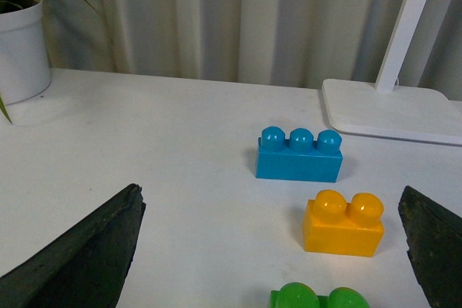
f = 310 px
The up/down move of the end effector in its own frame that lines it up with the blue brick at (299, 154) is 12.4 centimetres down.
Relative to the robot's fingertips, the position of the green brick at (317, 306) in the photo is lower.
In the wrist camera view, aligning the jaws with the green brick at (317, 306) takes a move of 3.9 centimetres to the right and 12.1 centimetres down.
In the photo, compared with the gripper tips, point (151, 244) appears lower.
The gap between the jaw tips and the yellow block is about 19.4 centimetres.
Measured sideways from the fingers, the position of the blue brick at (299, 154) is 5.8 centimetres to the right.
